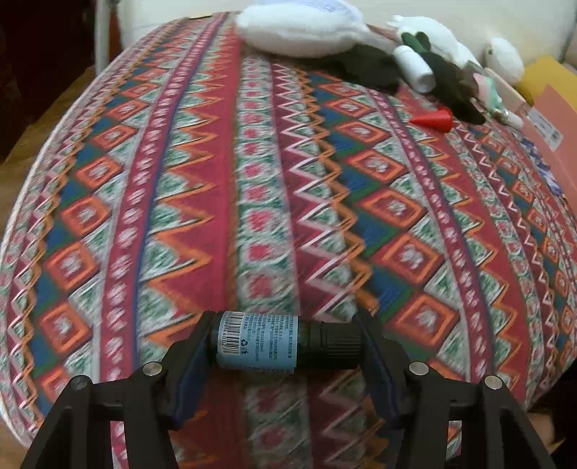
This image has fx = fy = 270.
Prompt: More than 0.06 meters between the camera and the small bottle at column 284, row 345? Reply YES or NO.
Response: YES.

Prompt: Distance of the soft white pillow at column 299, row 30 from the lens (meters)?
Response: Close to 0.207 meters.

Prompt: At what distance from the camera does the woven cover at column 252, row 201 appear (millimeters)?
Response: Around 157 millimeters.

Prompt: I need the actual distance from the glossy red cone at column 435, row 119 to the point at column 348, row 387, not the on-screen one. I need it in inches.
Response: Looks like 10.1 inches.

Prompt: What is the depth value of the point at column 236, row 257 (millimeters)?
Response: It's 138 millimeters away.

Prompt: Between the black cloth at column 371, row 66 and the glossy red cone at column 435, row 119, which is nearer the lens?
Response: The closer one is the glossy red cone.

